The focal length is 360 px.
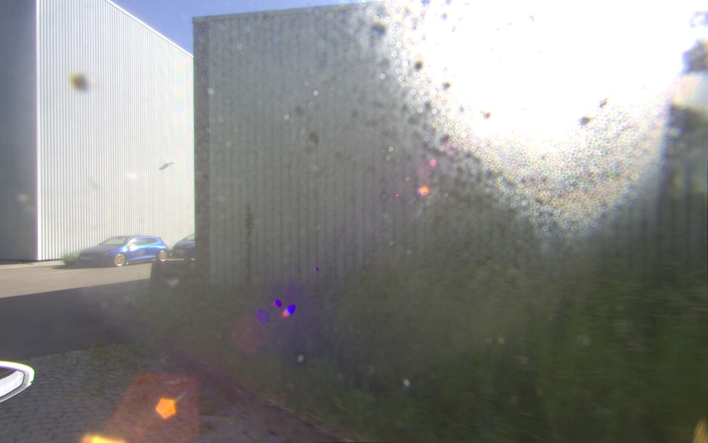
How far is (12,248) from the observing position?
1814 centimetres

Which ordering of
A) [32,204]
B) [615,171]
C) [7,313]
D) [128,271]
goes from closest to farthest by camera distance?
1. [615,171]
2. [7,313]
3. [128,271]
4. [32,204]

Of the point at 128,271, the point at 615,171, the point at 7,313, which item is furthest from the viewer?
the point at 128,271

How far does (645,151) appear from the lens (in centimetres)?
546

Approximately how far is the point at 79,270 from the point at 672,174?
59.3 ft

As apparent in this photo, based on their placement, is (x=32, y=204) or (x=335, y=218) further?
(x=32, y=204)

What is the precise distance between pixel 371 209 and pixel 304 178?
56.6 inches

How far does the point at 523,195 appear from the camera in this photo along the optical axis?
5.92 metres

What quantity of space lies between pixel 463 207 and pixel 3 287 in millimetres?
11939

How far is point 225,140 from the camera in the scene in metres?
7.40

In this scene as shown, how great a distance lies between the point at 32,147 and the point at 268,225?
59.5 ft

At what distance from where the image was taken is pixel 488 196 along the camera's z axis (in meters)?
6.07

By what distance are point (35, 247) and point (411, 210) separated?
20.1m

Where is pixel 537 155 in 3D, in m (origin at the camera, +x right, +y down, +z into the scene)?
(2.96, -1.14, 5.86)

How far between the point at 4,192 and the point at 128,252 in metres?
7.85

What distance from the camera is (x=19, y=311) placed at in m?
6.81

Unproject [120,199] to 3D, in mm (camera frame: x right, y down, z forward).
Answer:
(-14142, -1692, 21898)

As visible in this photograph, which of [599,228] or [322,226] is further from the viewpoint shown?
[322,226]

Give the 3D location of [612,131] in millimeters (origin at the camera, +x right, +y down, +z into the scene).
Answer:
(3963, -1429, 5561)

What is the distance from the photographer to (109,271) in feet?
46.8

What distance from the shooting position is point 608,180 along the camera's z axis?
18.3 ft

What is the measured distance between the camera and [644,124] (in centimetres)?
548

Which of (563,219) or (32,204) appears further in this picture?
(32,204)
